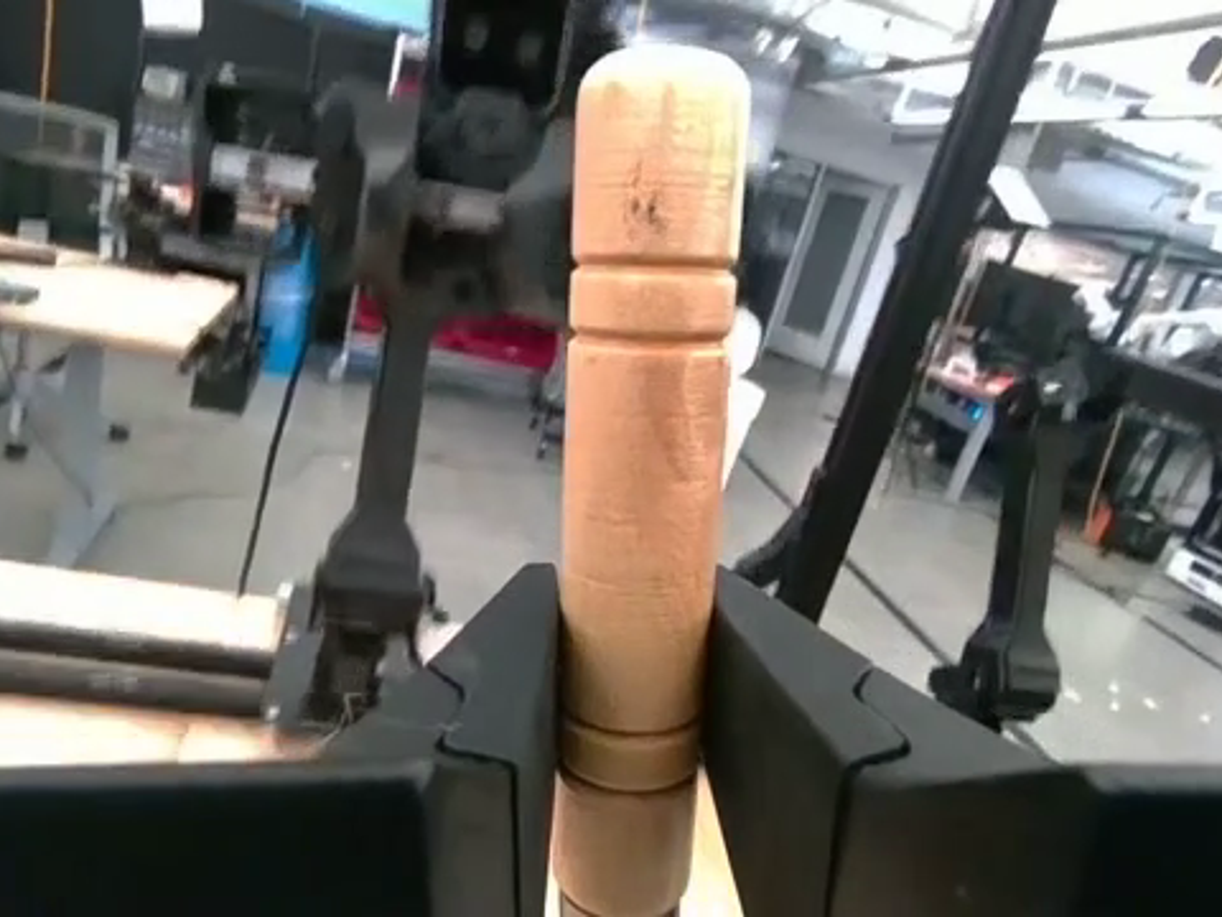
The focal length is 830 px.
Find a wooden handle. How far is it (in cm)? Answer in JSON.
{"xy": [660, 149], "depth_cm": 7.6}
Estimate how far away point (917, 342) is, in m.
0.634
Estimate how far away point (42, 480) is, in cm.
269.9
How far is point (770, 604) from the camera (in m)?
0.089
